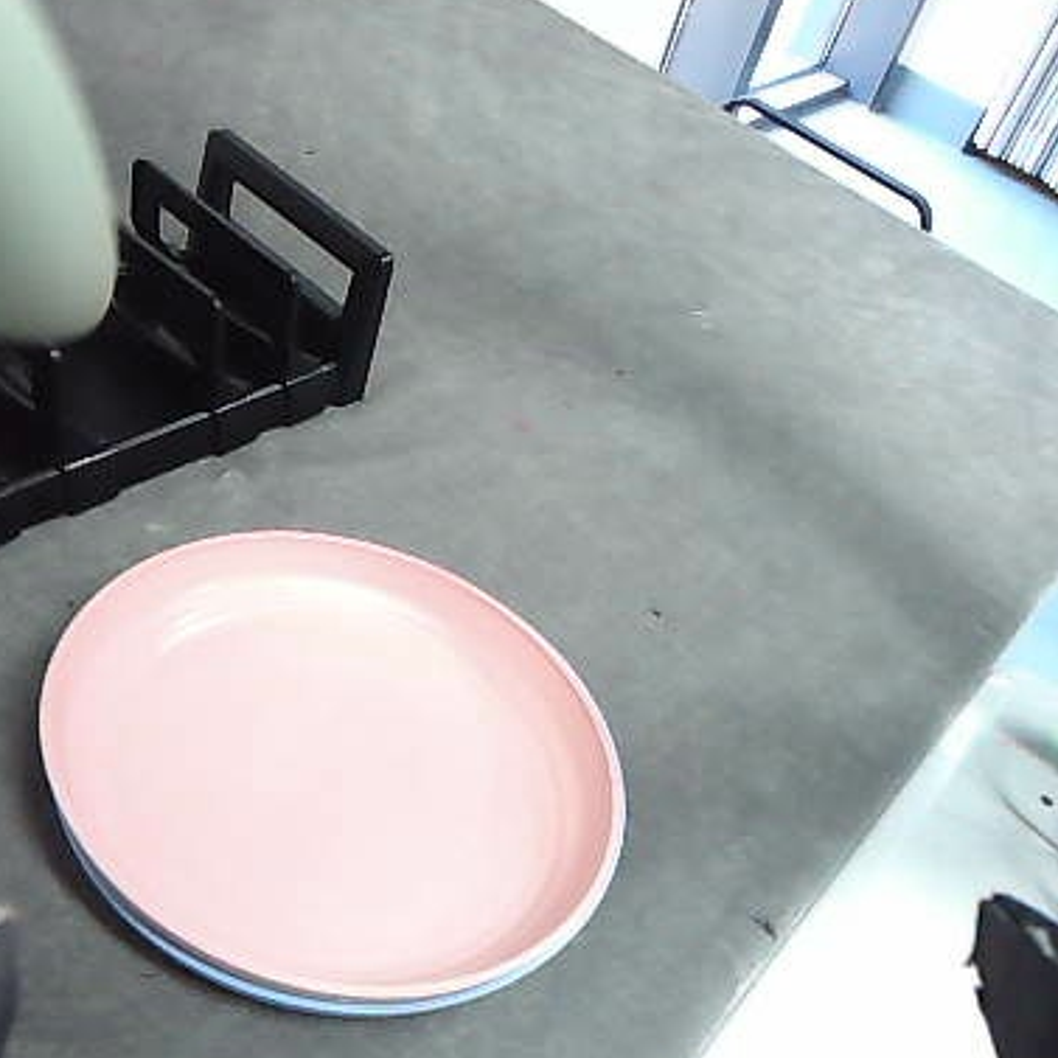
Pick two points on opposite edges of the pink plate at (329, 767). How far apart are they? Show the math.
Real size ≈ 20.0 cm
Edges: (47, 673), (612, 861)
Apparent size = √((612 − 47)² + (861 − 673)²) = 595 px
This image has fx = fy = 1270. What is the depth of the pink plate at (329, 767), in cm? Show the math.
Depth = focal length × real size ÷ apparent size = 1270 × 20.0 ÷ 595 = 42.7 cm
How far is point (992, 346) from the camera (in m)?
0.87
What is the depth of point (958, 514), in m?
0.71
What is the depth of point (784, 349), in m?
0.79
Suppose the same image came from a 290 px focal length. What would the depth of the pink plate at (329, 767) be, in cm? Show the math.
Depth = focal length × real size ÷ apparent size = 290 × 20.0 ÷ 595 = 9.7 cm
